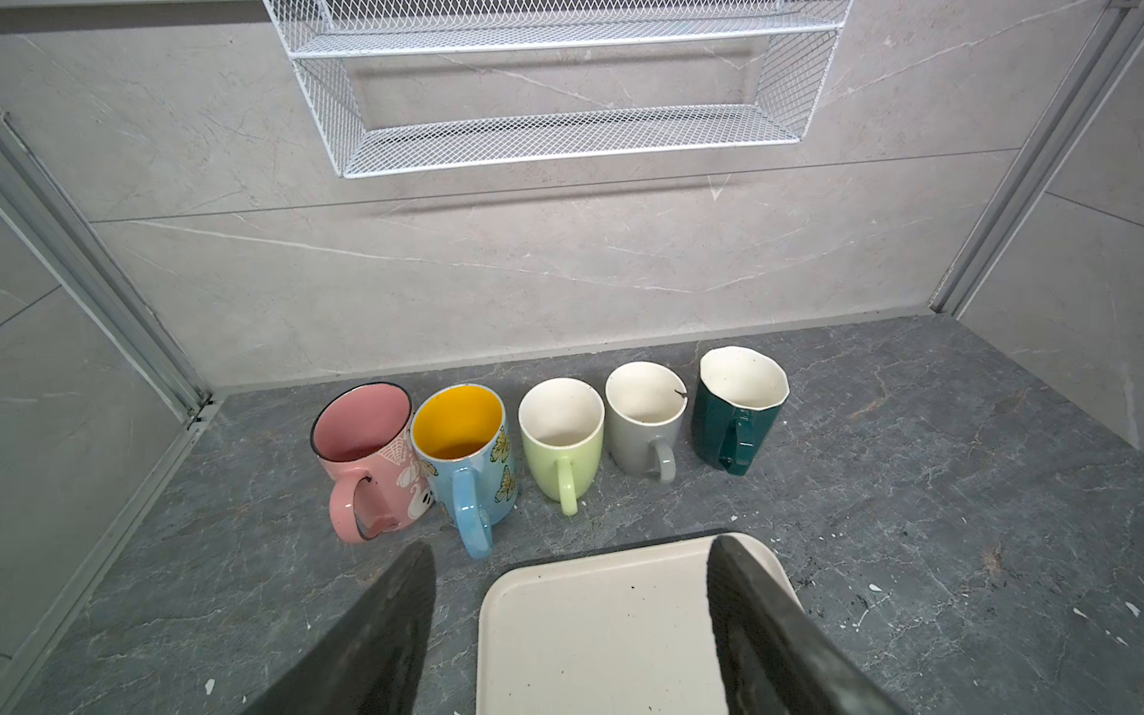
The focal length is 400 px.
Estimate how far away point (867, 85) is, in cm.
47.7
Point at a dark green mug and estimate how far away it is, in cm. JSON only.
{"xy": [745, 388], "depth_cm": 43.5}
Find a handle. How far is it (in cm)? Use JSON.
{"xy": [471, 519], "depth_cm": 31.6}
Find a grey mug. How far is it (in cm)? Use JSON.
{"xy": [645, 391], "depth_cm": 43.2}
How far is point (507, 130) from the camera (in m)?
0.397
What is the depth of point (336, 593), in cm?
36.6
